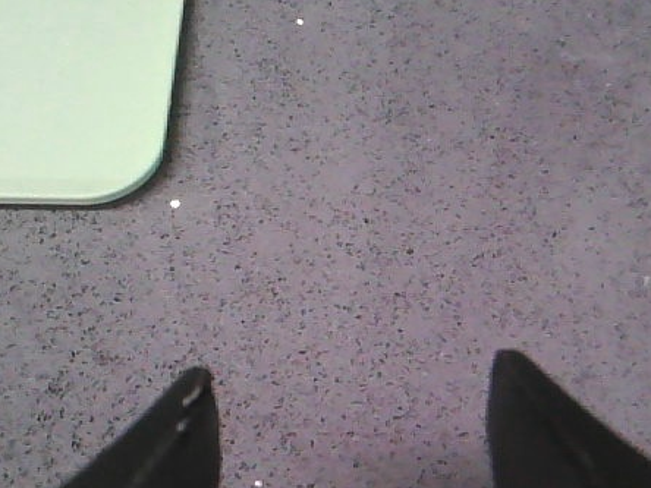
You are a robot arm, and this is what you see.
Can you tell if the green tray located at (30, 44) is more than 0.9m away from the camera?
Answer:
no
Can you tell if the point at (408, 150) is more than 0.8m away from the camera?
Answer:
no
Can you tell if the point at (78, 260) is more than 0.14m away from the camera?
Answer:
yes
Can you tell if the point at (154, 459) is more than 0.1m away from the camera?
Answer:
no
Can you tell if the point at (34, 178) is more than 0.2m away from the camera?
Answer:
yes
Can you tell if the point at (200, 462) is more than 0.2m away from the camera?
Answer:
no
